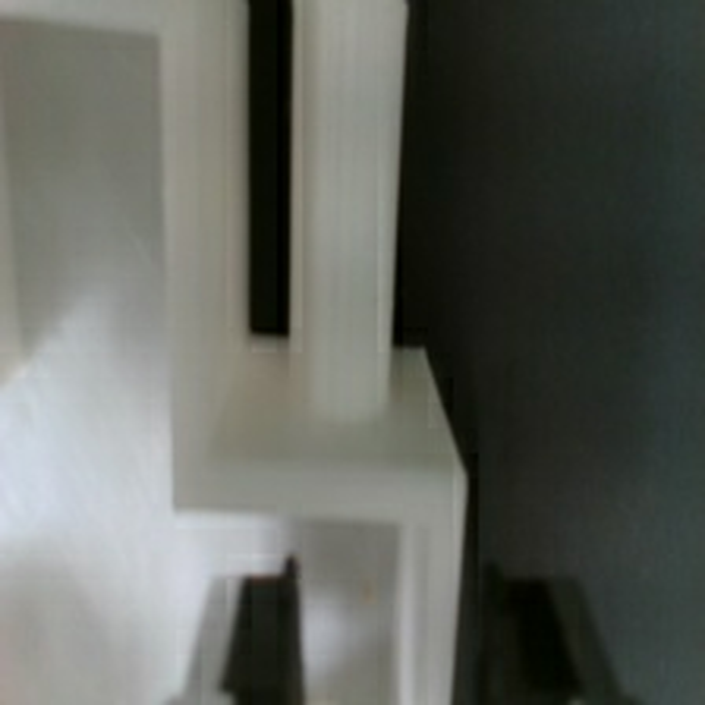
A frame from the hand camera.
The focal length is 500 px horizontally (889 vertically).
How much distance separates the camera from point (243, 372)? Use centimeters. 7.3 centimeters
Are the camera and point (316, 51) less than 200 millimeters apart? yep
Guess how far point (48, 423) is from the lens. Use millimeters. 86 millimeters
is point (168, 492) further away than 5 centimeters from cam yep
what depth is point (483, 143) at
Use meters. 0.084 meters
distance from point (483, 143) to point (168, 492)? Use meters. 0.065 meters
